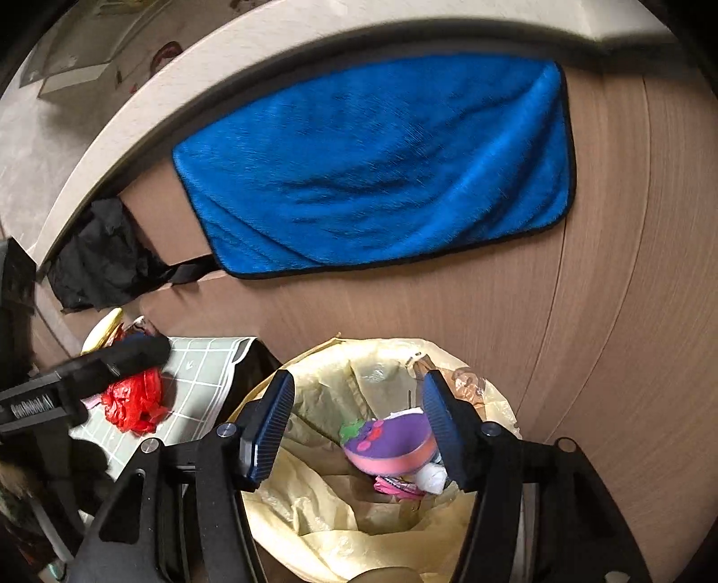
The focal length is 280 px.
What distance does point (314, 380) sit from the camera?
27.2 centimetres

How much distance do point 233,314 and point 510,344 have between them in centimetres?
34.8

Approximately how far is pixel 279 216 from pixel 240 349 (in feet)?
0.594

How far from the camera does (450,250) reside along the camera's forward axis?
0.740ft

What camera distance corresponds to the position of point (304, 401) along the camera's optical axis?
267 mm

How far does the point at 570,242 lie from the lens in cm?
20.4

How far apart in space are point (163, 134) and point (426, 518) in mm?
416

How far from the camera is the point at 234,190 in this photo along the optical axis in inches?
8.57

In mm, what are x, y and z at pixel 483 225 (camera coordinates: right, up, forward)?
(104, 64, 205)

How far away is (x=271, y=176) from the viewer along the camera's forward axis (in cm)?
20.7

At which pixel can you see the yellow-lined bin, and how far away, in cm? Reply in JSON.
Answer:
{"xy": [314, 516], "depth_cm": 15.6}

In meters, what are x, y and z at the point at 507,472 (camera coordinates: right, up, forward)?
(0.039, -0.044, 0.055)

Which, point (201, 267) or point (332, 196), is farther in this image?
point (201, 267)

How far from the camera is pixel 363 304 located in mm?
289

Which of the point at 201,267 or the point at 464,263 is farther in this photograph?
the point at 201,267

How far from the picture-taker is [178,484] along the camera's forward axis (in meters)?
0.059

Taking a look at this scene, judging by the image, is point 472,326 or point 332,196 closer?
point 332,196

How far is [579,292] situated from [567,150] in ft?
0.518
